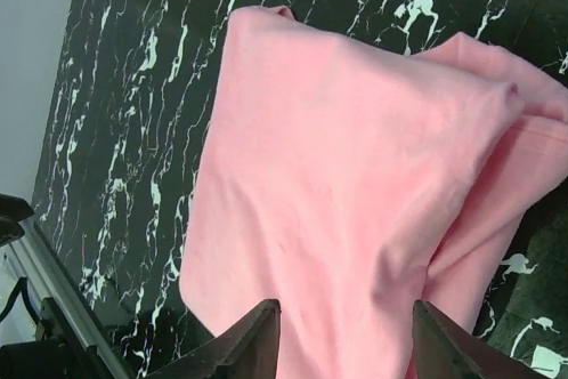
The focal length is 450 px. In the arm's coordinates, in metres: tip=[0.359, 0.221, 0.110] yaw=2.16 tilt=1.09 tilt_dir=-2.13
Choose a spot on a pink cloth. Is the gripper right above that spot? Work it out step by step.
Pink cloth: pixel (372, 177)
Going straight down, the gripper lands at: (468, 300)
Gap right in the image ≈ -0.037 m
Gap up in the image ≈ 0.063 m
Image right, in the arm's axes = (cos(yaw), sin(yaw)) = (cos(2.16), sin(2.16)) = (-0.556, 0.831)
Image up, in the arm's axes = (-sin(yaw), cos(yaw)) = (-0.831, -0.556)
Move = gap right * image right + gap up * image up = -0.037 * (-0.556, 0.831) + 0.063 * (-0.831, -0.556) = (-0.032, -0.066) m
New position = tip + move = (0.359, 0.221) + (-0.032, -0.066) = (0.327, 0.155) m
Distance to move = sqrt((-0.032)^2 + (-0.066)^2) = 0.073 m
Lined up (within 0.02 m)? 0.073 >= 0.02, so no
